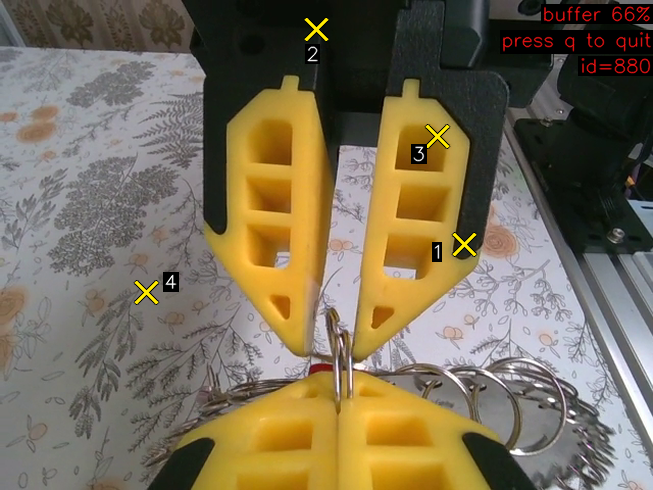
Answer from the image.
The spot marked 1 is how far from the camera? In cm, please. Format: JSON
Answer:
{"value_cm": 8.7}
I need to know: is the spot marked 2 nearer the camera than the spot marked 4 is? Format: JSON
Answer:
{"value": true}
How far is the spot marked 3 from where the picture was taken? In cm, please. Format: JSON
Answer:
{"value_cm": 8.7}
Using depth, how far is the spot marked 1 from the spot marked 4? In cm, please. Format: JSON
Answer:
{"value_cm": 27.8}
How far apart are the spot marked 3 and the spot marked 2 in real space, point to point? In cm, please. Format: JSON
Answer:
{"value_cm": 3.8}
